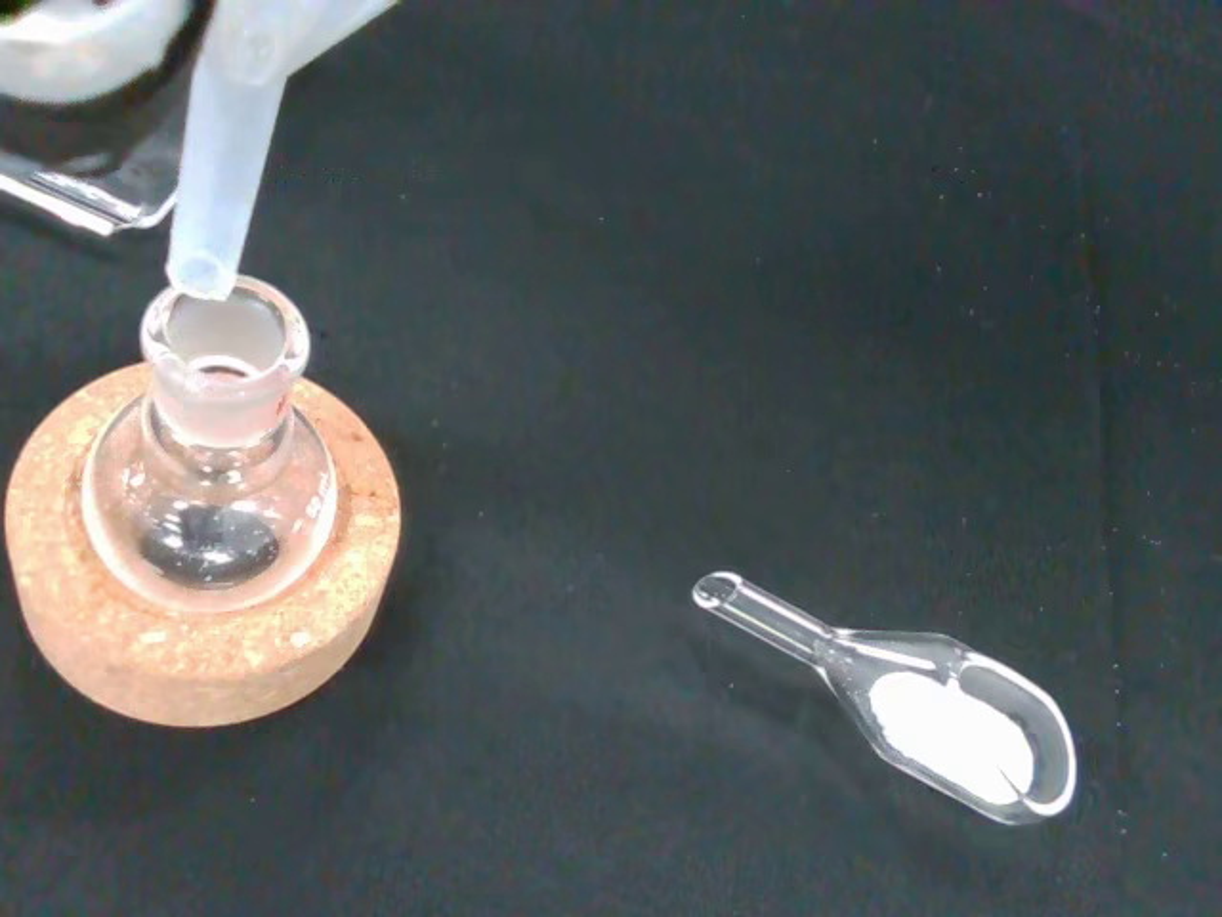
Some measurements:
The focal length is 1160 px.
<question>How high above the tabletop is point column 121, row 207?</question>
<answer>It's 0.000 metres up.</answer>
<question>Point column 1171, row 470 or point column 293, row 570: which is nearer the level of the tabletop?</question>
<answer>Point column 1171, row 470 is lower.</answer>
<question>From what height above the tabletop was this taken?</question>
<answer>The camera is at 0.256 metres.</answer>
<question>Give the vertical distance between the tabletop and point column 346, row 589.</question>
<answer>It's 0.030 metres up.</answer>
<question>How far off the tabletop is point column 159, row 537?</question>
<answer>It's 0.037 metres up.</answer>
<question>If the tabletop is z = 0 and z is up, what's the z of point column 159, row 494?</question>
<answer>Its height is 0.046 metres.</answer>
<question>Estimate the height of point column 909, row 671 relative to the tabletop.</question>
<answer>Its height is 0.017 metres.</answer>
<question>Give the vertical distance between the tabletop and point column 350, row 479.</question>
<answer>Its height is 0.031 metres.</answer>
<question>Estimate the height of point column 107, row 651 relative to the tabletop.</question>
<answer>Its height is 0.030 metres.</answer>
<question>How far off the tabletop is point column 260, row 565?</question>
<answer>It's 0.033 metres up.</answer>
